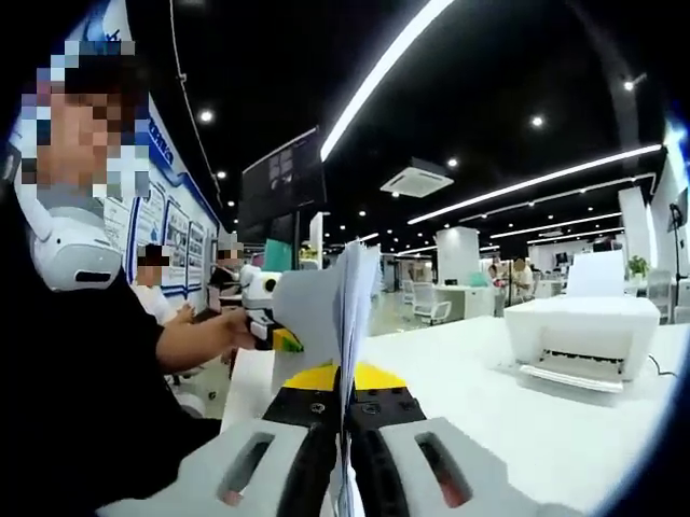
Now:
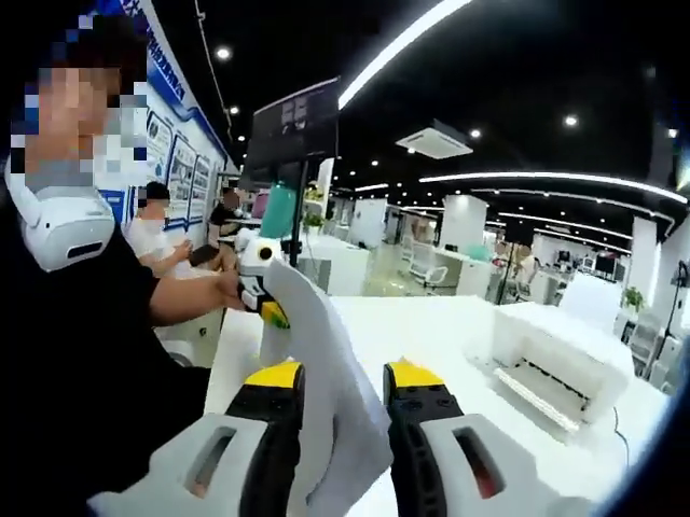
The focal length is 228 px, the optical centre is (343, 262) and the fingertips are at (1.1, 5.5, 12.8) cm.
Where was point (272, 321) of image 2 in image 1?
[284, 348]
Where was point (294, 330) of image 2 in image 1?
[307, 351]
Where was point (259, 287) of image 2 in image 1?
[267, 317]
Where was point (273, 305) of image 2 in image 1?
[283, 331]
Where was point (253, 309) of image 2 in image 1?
[264, 340]
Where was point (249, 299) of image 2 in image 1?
[259, 330]
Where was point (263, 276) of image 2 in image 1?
[271, 308]
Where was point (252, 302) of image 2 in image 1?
[262, 331]
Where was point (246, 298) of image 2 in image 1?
[255, 329]
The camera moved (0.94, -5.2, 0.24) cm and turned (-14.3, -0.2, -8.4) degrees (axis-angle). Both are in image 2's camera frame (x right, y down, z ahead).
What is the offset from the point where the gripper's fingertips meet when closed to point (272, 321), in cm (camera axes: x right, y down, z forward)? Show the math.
Same point in image 1: (284, 348)
Lens distortion: small
Without the rotation = (284, 348) rotated by (14.3, 0.2, 8.4) degrees = (281, 279)
Disparity in y = 279 − 321 = -42 px
Pixels from centre = 279 − 262 = 17 px
Depth = (focal length × move down − pixels from centre × move ahead) ÷ disparity = (228 × (-5.2) − 17 × 0.24) ÷ (-42) = (-1185.6 − 4.08) ÷ (-42) = -1189.68 ÷ (-42) = 28.3 cm
Right of the camera ≈ -9.4 cm
Down from the camera ≈ 7.8 cm
From the fingertips = (right, down, depth) − fingertips = (-9.4, 7.8, 28.3) − (1.1, 5.5, 12.8) = (-10.5, 2.3, 15.5) cm
If I closed now, would that point be between the fingertips? no
